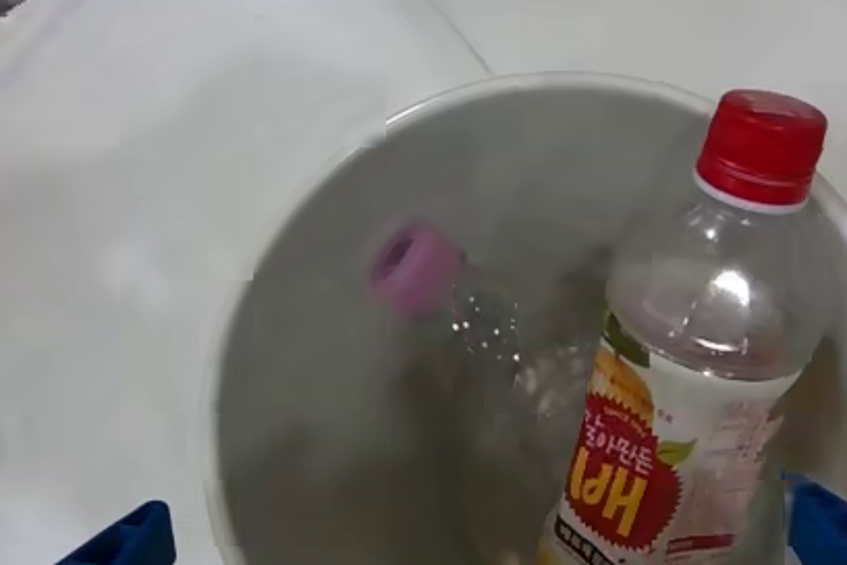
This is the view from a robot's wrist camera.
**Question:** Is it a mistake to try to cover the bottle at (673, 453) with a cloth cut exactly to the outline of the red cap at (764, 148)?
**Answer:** yes

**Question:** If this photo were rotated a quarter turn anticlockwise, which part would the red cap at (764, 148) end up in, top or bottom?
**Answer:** top

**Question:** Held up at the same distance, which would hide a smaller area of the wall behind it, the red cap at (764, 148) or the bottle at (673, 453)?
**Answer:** the red cap

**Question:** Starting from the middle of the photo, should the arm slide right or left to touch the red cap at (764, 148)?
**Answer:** right

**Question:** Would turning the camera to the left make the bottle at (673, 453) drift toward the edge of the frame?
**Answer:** yes

